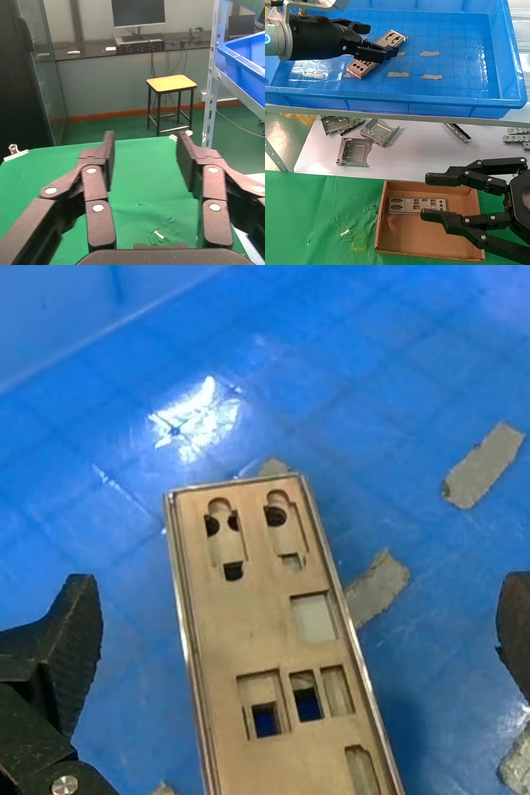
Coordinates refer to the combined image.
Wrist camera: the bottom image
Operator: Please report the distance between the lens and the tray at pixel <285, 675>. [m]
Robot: approximately 0.166 m
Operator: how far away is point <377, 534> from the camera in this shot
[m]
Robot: approximately 0.219 m
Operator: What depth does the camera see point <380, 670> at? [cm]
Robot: approximately 18.8 cm
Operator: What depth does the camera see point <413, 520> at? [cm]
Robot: approximately 22.3 cm
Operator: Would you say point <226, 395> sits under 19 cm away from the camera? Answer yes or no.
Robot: no
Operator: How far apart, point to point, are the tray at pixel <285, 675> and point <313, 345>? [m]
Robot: approximately 0.166 m
